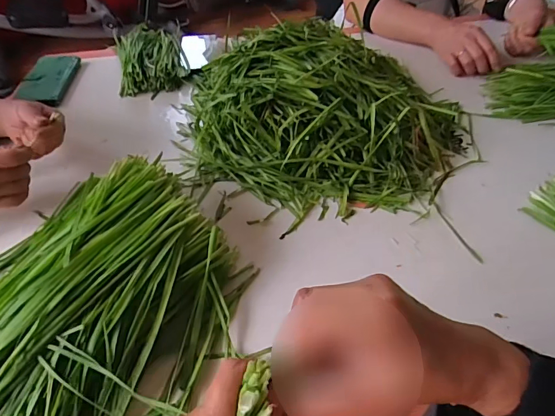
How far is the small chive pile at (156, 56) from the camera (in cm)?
82.9
